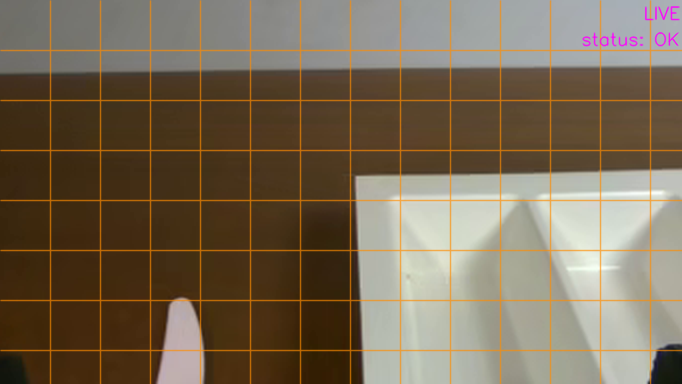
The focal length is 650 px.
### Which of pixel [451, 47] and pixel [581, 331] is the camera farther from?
pixel [451, 47]

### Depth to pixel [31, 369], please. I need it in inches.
12.5 inches

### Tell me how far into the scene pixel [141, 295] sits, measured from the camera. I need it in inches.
14.2 inches

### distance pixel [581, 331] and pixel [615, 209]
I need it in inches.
4.3 inches

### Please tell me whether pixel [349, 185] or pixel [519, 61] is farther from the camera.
pixel [519, 61]

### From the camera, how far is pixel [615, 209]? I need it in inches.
13.9 inches

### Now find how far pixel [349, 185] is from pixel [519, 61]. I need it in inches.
10.2 inches

